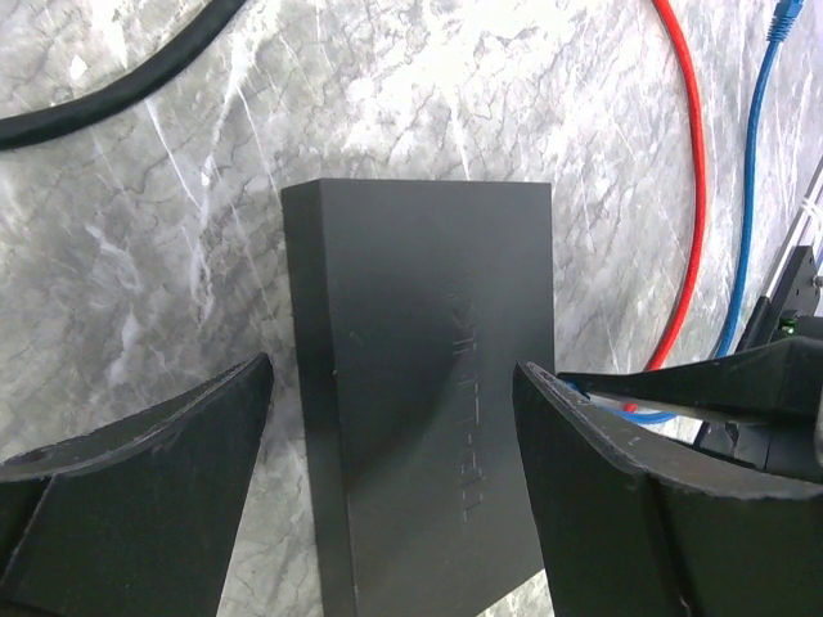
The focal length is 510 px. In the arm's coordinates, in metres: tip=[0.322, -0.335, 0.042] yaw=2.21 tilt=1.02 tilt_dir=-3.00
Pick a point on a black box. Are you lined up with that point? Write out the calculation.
Black box: at (421, 279)
Going straight down, the gripper lands at: (386, 370)
Error right in the picture ≈ 0.012 m
Error up in the picture ≈ 0.027 m
Picture right, in the arm's axes = (cos(yaw), sin(yaw)) = (cos(2.21), sin(2.21)) = (-0.597, 0.803)
Picture up, in the arm's axes = (-sin(yaw), cos(yaw)) = (-0.803, -0.597)
Move = error right · picture right + error up · picture up = 0.012 · (-0.597, 0.803) + 0.027 · (-0.803, -0.597) = (-0.029, -0.006) m
New position = tip + move = (0.322, -0.335) + (-0.029, -0.006) = (0.293, -0.341) m
Distance to move = √((-0.029)² + (-0.006)²) = 0.030 m
Lined up (within 0.02 m)? 0.030 ≥ 0.02, so no
